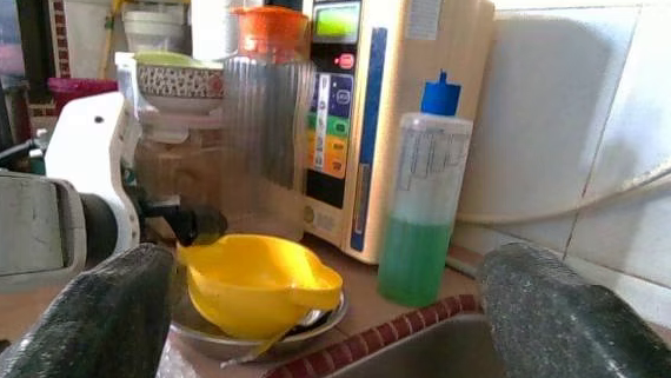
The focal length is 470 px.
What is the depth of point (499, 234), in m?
0.551
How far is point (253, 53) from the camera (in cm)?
46.0
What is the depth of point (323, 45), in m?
0.477
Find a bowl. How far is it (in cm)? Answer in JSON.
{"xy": [248, 273], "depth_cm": 41.5}
